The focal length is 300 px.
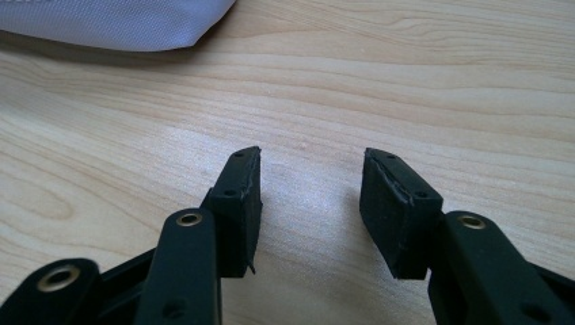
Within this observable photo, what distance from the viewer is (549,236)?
0.104 meters

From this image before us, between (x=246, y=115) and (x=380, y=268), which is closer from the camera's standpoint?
(x=380, y=268)

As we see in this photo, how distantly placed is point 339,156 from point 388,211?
47 millimetres

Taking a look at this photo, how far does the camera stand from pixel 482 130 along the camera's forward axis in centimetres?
12.7

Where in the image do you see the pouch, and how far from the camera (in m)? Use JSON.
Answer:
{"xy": [115, 22], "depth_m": 0.125}

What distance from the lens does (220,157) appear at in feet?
0.394

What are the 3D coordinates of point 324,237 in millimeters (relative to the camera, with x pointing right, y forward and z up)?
(13, 103, -27)

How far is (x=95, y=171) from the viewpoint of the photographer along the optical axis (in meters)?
0.117

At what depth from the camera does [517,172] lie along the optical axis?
0.383ft

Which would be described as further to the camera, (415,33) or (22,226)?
(415,33)

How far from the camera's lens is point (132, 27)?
127mm

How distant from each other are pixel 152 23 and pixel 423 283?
0.148m

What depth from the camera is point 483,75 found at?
0.144 meters

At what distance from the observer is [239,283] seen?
0.096m

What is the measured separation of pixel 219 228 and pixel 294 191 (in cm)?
4.6

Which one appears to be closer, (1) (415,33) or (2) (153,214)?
(2) (153,214)

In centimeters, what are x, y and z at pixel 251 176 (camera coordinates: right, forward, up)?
(-1.0, 7.9, -0.4)

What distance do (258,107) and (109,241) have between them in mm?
78
